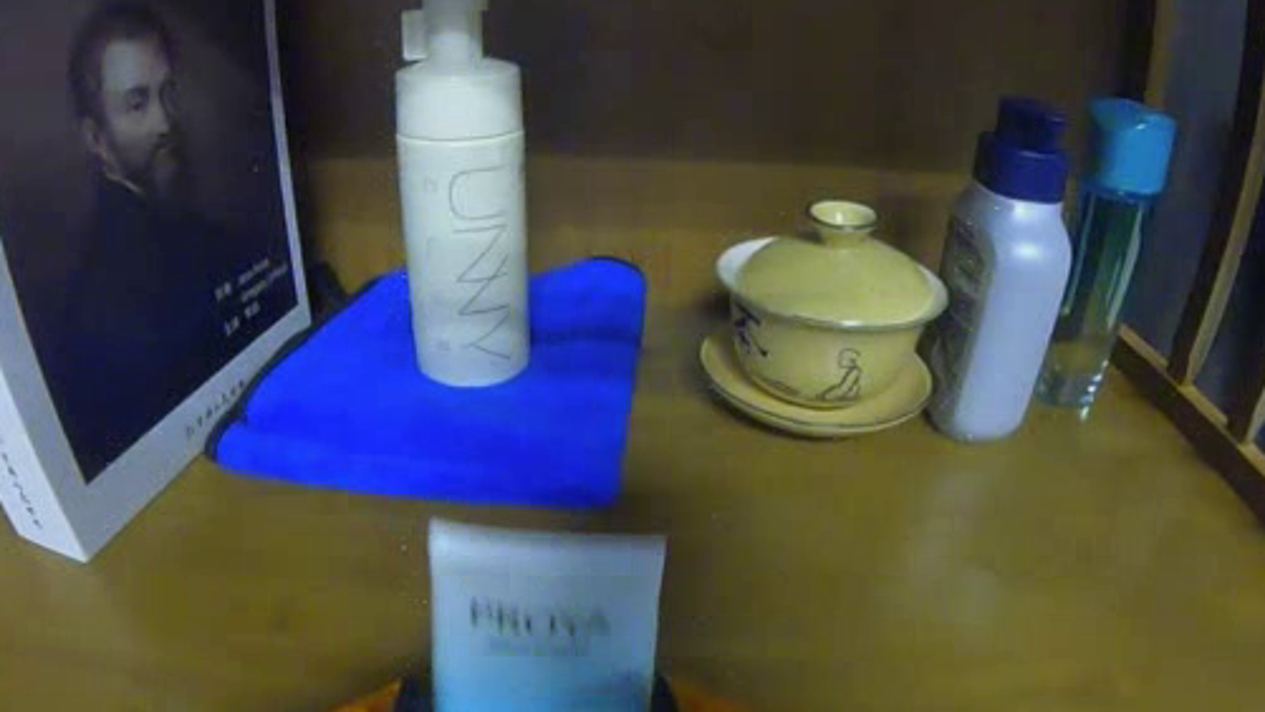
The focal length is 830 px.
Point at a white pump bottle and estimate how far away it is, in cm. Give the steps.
Pixel: (460, 89)
Edges: (401, 158), (522, 152)
Apparent size = sqrt((522 - 401)^2 + (158 - 152)^2) = 121 px
Physical size: about 3.9 cm
Depth = focal length * physical size / apparent size = 830 * 3.9 / 121 = 26.8 cm
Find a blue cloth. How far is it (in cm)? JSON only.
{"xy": [347, 422], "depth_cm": 26.5}
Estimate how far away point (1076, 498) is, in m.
0.241
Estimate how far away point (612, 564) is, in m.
0.130
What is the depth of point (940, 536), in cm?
23.2
